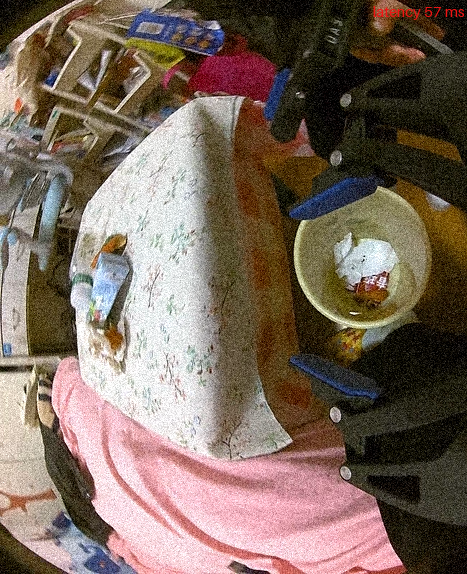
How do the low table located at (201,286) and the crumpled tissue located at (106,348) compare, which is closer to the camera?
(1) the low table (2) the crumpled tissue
(1)
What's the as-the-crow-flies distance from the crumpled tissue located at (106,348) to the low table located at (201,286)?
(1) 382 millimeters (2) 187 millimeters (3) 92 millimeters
(2)
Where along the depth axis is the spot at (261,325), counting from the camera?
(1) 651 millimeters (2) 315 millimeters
(2)
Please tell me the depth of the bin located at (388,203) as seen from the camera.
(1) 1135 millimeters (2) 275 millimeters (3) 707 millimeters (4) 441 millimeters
(2)
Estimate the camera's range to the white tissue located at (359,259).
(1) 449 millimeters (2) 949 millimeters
(1)
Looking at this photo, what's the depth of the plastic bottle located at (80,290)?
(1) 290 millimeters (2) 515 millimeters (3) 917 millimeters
(1)
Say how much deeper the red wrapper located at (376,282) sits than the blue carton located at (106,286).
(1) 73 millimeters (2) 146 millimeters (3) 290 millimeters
(2)
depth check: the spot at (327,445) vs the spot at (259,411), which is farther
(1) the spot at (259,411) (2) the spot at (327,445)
(1)
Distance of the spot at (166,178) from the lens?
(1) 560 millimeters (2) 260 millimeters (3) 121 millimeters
(2)
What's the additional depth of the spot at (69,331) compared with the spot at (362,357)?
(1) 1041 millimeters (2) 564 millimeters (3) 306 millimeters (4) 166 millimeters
(1)
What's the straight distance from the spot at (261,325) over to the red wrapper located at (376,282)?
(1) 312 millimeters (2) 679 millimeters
(1)
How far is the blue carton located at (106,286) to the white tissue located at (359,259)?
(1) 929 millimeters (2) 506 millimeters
(2)
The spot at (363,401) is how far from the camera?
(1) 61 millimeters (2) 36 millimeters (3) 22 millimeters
(1)
